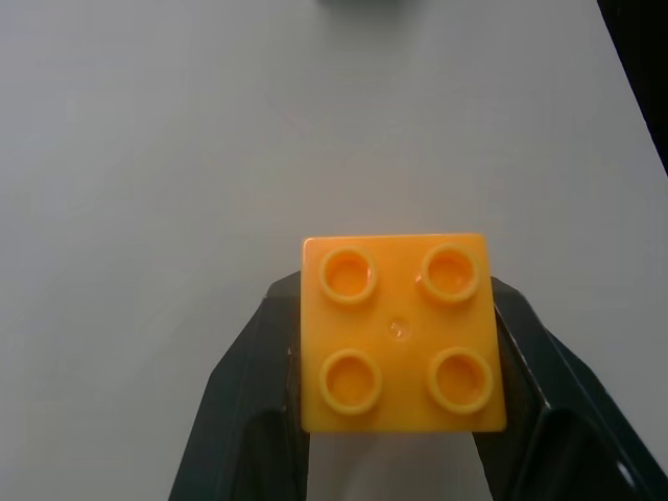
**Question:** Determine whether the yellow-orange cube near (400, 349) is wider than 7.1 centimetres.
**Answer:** Nope

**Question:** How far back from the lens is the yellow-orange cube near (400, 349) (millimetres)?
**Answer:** 70

